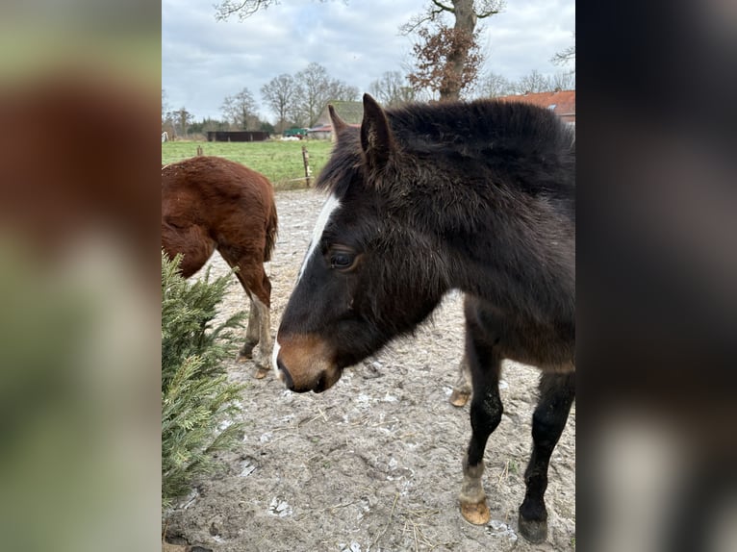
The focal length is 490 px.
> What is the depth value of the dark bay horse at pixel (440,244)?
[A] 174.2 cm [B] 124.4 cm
B
